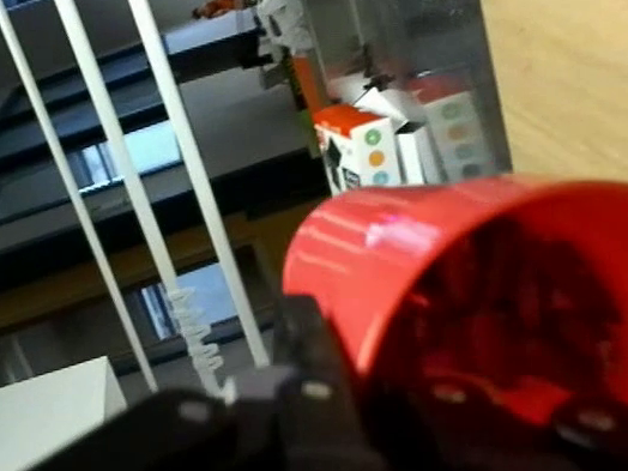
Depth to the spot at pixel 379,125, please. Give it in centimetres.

155.8

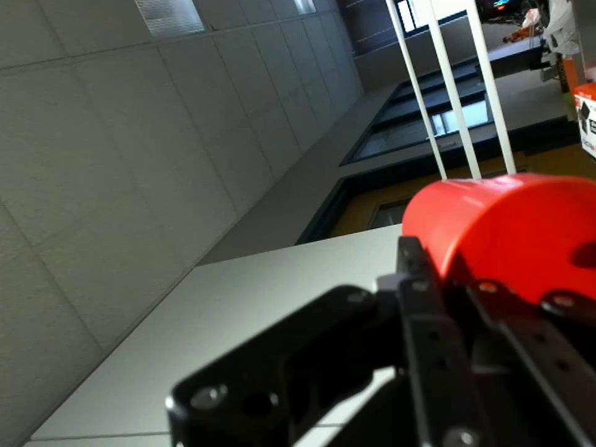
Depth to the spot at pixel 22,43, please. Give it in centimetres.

157.5

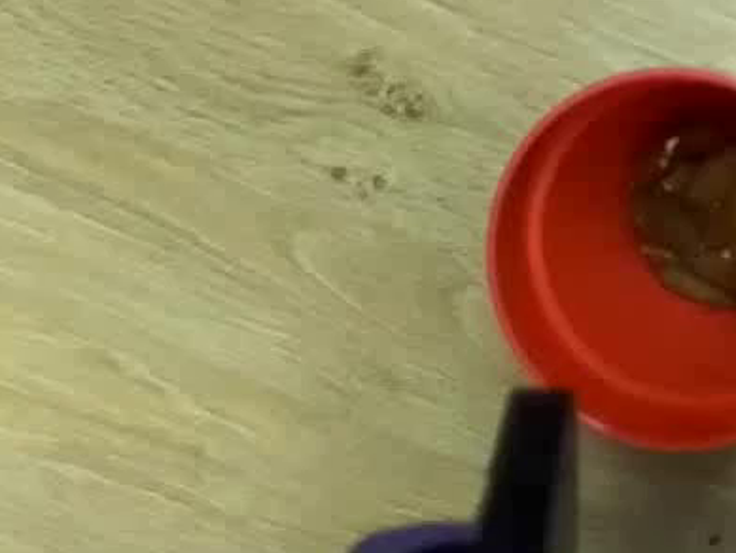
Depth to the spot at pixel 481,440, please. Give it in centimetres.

40.1

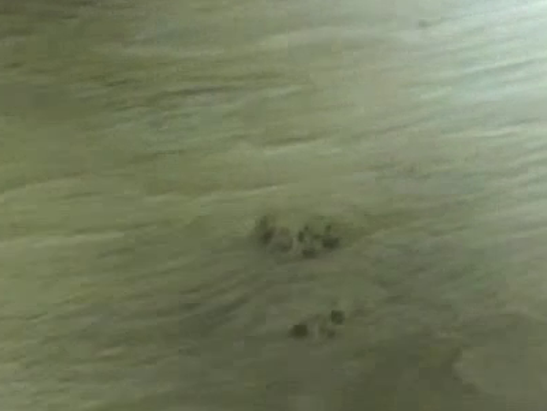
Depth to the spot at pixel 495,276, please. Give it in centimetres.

28.7

